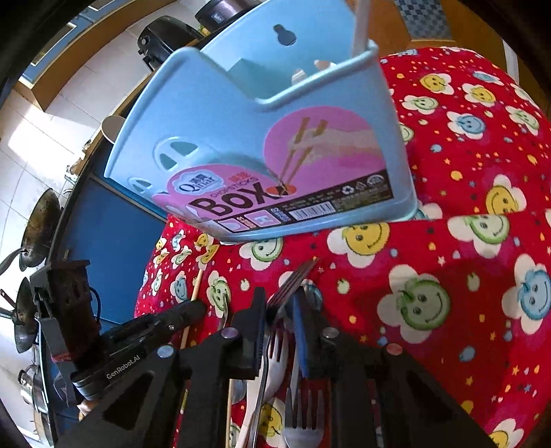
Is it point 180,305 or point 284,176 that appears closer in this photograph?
point 284,176

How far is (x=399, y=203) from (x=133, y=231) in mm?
637

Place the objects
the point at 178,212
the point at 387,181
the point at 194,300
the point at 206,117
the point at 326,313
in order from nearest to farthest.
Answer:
the point at 206,117, the point at 387,181, the point at 326,313, the point at 178,212, the point at 194,300

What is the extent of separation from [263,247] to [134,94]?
609 mm

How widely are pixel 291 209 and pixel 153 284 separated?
25.4 centimetres

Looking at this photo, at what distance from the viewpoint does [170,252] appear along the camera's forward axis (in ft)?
0.98

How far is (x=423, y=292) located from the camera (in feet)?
0.28

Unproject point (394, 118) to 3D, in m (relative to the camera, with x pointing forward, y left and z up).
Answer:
(0.065, -0.047, 0.048)

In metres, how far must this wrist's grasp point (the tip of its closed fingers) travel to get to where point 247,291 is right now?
0.03

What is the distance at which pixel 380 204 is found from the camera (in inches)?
4.21

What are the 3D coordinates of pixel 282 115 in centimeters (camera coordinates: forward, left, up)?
(6.6, -0.2, 4.4)

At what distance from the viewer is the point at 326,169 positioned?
89 millimetres

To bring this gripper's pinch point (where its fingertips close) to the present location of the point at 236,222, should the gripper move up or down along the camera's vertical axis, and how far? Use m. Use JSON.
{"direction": "up", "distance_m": 0.049}

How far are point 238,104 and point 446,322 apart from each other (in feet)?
0.43

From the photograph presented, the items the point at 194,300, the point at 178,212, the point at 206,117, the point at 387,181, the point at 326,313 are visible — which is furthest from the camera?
the point at 194,300

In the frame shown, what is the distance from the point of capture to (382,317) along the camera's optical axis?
0.10 m

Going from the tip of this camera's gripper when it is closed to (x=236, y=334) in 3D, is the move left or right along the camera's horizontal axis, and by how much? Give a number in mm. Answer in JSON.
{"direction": "left", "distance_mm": 17}

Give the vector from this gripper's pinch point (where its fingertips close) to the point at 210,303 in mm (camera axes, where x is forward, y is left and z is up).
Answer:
(47, 59, -21)

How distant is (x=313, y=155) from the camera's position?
83mm

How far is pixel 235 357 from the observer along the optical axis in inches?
2.74

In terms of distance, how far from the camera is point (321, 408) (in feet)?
0.27

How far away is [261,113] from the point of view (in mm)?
66

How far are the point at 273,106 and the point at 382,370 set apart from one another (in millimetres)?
104

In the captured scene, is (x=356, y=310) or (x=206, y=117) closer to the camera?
(x=206, y=117)

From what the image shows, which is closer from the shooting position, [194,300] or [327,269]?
[327,269]

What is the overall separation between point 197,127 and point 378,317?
0.407ft

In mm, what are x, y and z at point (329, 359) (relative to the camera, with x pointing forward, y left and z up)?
(69, -20, -45)
